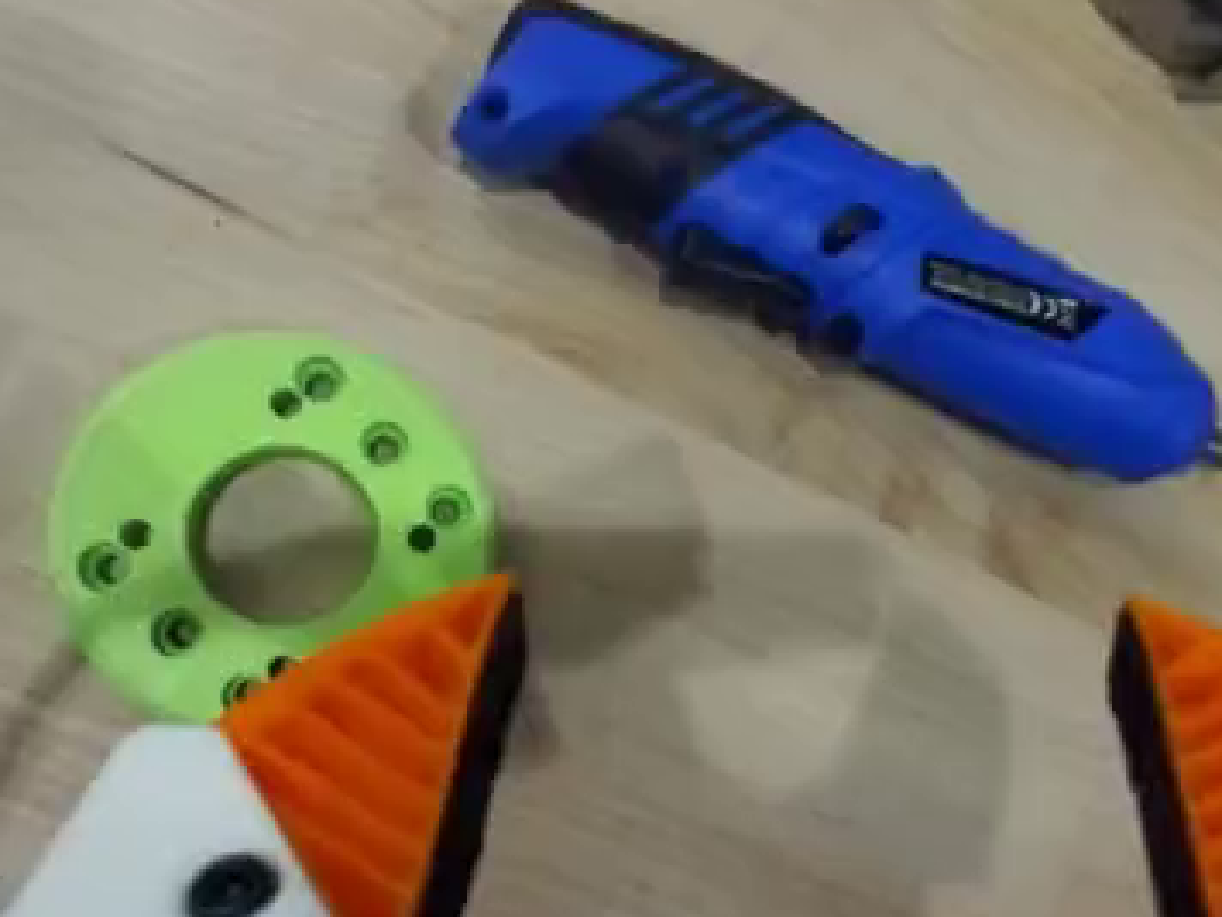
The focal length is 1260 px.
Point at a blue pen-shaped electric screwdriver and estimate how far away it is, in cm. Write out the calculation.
Position in the image: (818, 231)
Edge pixels: (827, 351), (917, 170)
Apparent size = √((917 − 827)² + (351 − 170)²) = 202 px
Actual size ≈ 4.7 cm
Distance = focal length × actual size / apparent size = 1260 × 4.7 / 202 = 29.3 cm
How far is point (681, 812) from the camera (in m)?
0.313
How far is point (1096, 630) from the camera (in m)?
0.357
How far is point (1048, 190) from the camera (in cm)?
35.7
